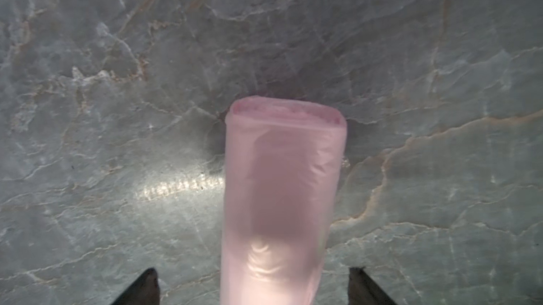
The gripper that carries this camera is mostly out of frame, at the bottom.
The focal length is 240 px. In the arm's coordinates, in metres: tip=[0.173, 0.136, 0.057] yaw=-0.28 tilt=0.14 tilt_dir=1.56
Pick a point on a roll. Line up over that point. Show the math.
Roll: at (281, 216)
Spot straight below the gripper: (252, 274)
Error right in the image ≈ 0.011 m
Error up in the image ≈ 0.027 m
Image right, in the arm's axes = (cos(yaw), sin(yaw)) = (cos(-0.28), sin(-0.28)) = (0.961, -0.276)
Image up, in the arm's axes = (-sin(yaw), cos(yaw)) = (0.276, 0.961)
Move = error right × image right + error up × image up = 0.011 × (0.961, -0.276) + 0.027 × (0.276, 0.961) = (0.018, 0.023) m
Goal = tip + move = (0.173, 0.136) + (0.018, 0.023) = (0.191, 0.159) m
Distance to move = √(0.018² + 0.023²) = 0.029 m
Lined up to begin with (within 0.02 m)? 0.029 ≥ 0.02, so no
